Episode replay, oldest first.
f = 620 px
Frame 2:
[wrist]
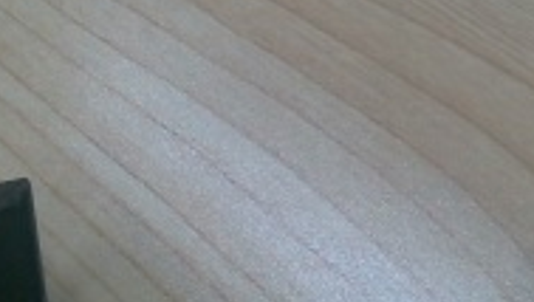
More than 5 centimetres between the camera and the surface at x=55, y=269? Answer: Yep
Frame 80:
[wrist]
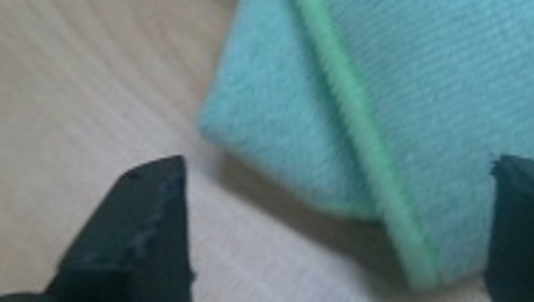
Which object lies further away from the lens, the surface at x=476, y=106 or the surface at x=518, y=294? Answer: The surface at x=476, y=106
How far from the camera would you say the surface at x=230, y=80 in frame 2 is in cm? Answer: 11.6 centimetres
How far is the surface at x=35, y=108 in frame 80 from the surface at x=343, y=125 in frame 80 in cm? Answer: 9.1 centimetres
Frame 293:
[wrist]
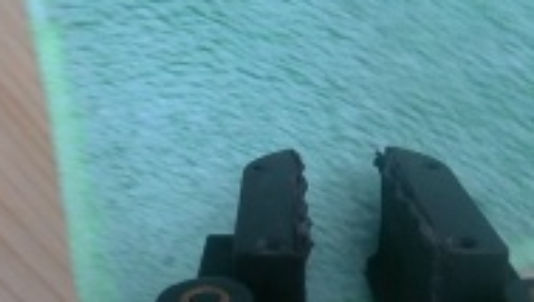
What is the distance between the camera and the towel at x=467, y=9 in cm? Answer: 12.9 centimetres
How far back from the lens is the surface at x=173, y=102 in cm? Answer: 12.9 centimetres
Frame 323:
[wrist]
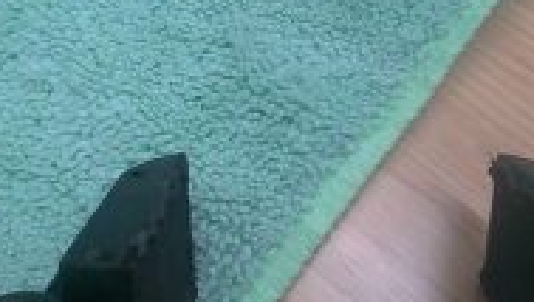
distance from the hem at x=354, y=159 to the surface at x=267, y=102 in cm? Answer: 2.1 centimetres
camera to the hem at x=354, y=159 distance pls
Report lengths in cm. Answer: 11.5 centimetres
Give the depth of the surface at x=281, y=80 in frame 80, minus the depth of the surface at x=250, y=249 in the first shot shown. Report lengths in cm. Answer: 6.5 centimetres
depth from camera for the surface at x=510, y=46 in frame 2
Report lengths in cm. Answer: 11.8 centimetres
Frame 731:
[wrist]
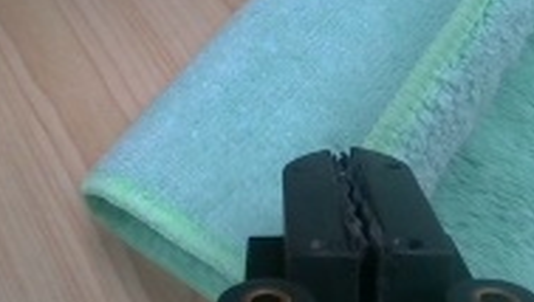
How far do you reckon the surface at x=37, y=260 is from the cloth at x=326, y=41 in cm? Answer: 10.7 centimetres
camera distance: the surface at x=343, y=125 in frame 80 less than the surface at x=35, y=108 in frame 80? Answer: Yep
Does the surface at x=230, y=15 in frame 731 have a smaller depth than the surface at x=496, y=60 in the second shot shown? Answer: Nope
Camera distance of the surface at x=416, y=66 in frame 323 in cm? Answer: 11.1 centimetres
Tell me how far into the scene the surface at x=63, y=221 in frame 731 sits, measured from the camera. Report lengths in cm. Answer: 17.4 centimetres
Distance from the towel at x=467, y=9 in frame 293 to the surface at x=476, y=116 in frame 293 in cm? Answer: 2.5 centimetres
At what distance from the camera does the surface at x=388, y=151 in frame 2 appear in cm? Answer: 10.8 centimetres
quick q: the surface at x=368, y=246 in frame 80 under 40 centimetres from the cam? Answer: Yep
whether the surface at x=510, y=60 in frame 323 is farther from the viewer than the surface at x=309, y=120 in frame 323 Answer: Yep
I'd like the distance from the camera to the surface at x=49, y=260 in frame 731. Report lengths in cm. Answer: 16.8 centimetres
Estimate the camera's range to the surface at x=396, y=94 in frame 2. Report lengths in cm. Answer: 11.4 centimetres
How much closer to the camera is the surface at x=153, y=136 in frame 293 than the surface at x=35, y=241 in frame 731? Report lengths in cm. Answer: 4.5 centimetres
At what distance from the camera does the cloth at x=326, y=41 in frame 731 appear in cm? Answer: 19.4 centimetres
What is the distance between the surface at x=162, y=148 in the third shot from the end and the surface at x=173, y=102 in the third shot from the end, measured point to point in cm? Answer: 1.0 centimetres
